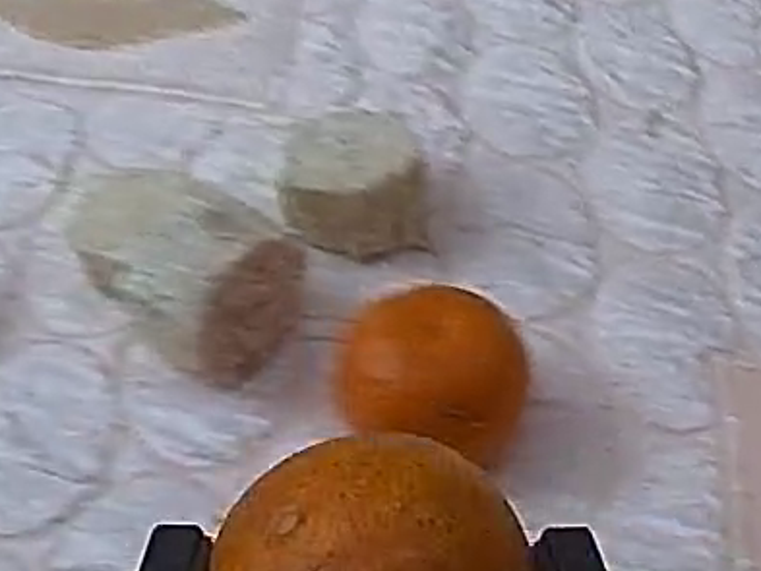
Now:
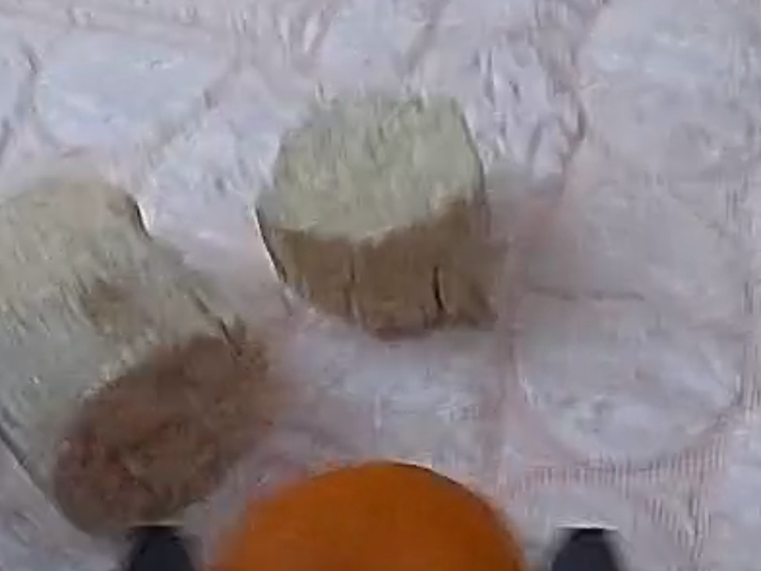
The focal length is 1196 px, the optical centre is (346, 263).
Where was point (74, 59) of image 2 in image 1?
[106, 112]
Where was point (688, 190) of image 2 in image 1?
[544, 164]
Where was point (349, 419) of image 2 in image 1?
[353, 307]
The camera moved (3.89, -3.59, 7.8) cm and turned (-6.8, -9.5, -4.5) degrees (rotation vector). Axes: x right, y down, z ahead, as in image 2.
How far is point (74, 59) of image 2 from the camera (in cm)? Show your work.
In image 1: (106, 112)
Lens distortion: too large to triangulate
Depth ~ 19.3 cm
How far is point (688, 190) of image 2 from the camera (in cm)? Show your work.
In image 1: (544, 164)
Lens distortion: too large to triangulate
Depth ~ 16.3 cm
